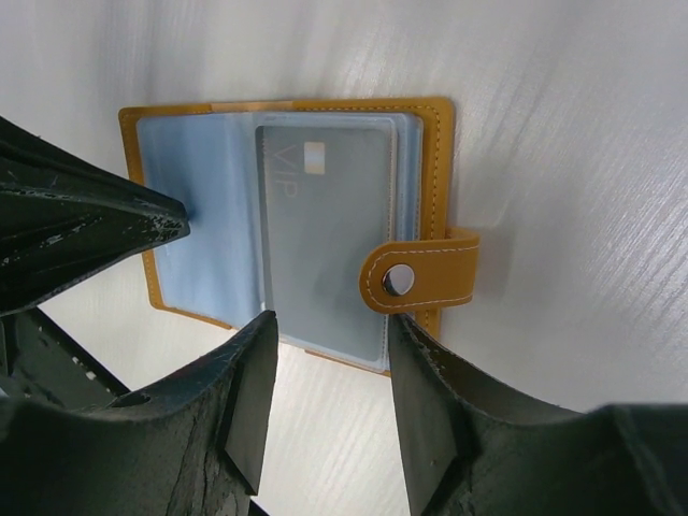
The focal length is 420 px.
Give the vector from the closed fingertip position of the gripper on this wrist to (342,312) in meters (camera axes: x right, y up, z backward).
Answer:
(0.003, 0.001, -0.014)

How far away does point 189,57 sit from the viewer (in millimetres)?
178

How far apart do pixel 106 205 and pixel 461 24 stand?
5.56 inches

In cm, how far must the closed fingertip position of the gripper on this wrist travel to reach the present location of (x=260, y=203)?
5.5

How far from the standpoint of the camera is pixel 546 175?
4.89 inches

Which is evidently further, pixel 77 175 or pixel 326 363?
pixel 326 363

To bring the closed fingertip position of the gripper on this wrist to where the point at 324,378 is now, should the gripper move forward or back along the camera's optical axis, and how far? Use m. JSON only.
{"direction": "forward", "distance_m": 0.043}

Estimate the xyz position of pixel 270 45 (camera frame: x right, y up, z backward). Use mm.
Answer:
(-28, 81, -157)

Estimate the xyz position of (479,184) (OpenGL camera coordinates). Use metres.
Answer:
(0.043, 0.025, -0.134)

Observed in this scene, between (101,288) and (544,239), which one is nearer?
(544,239)

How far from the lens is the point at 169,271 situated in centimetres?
20.8

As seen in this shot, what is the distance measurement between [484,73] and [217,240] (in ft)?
0.406

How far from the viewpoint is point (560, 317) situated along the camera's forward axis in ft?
0.438

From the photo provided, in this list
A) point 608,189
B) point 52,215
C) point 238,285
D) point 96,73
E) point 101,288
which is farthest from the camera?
point 101,288

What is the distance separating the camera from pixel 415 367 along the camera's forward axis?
9.7 cm

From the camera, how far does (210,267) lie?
0.633ft

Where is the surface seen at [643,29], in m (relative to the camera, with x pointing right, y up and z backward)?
(0.075, 0.058, -0.104)

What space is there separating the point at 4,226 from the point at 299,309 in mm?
112

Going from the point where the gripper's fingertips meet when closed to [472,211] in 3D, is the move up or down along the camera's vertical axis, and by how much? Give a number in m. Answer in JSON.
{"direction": "up", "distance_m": 0.037}

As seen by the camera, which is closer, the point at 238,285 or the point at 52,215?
the point at 52,215

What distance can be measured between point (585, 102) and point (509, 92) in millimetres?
21

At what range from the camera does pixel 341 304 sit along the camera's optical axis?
0.162 m

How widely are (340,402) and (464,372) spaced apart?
0.111 m

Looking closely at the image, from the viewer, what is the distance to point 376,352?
0.161 m

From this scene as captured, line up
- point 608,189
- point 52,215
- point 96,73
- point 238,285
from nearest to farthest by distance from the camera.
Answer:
1. point 608,189
2. point 52,215
3. point 238,285
4. point 96,73

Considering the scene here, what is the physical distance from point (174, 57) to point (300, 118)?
0.078 meters

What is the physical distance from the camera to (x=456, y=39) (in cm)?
12.6
